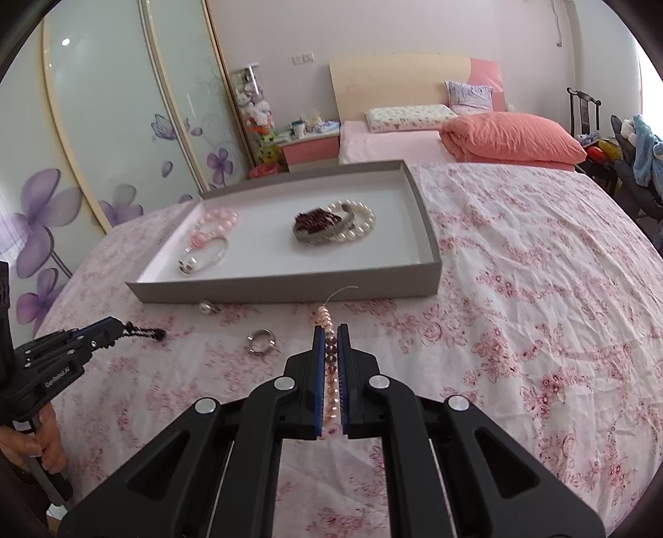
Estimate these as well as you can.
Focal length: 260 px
(1) Please tell me the depth of the spot at <471, 93> as seen from the camera. Report lengths in cm. Answer in JSON.
Solution: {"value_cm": 141.4}
(2) What distance is the spot at <293, 460> from the camera at in cm? Answer in JSON.
Solution: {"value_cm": 11.6}
(3) What's the depth of the spot at <311, 341> in this frame in cm? Answer in JSON.
Solution: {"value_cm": 17.7}
(4) What is the Euclidean distance between the spot at <374, 441> and the spot at <279, 187> in cm? Answer in JSON.
Solution: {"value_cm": 33.1}
(5) Find the distance between the spot at <218, 135> and the camera. Report lengths in cm. Answer in JSON.
Solution: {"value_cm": 162.4}
(6) Need depth of the spot at <279, 187> from the camera. Report lengths in cm. Answer in JSON.
Solution: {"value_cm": 35.0}
